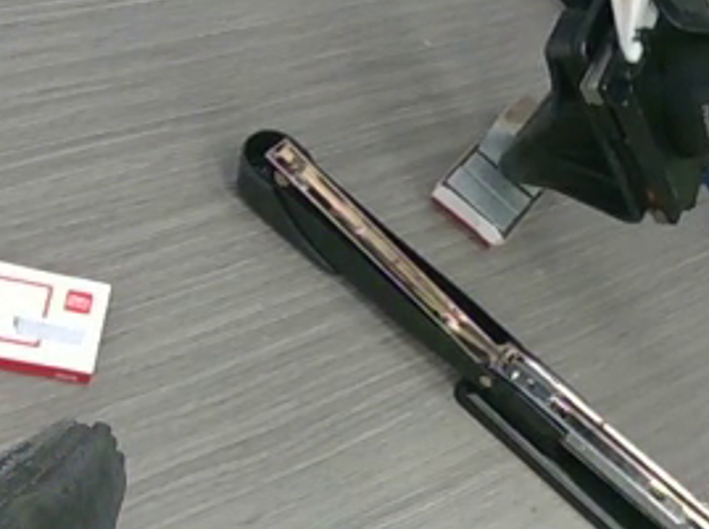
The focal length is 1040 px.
direct distance the surface at <48, 261>–the surface at <217, 432>	3.8 in.
direct distance the surface at <198, 206>–the surface at <494, 488>	6.9 in.
direct distance the surface at <275, 214>–the surface at <615, 127>	5.8 in.
